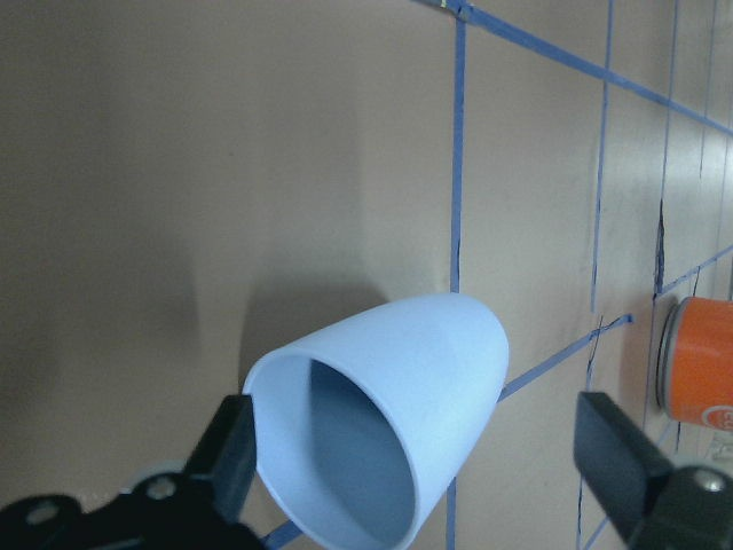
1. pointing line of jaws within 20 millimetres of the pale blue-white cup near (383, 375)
Yep
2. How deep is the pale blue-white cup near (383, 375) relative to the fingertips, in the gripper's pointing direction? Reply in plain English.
The forward distance from the fingertips along the tool axis to the pale blue-white cup near (383, 375) is 1.4 centimetres.
